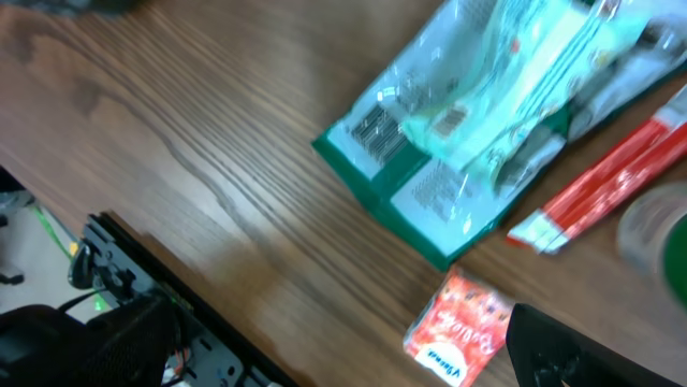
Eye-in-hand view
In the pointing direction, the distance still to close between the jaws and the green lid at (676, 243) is 0.064 meters.
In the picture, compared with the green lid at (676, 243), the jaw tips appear lower.
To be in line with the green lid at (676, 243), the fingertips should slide 0.155 meters to the right.
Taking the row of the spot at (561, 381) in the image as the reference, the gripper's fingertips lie above it.
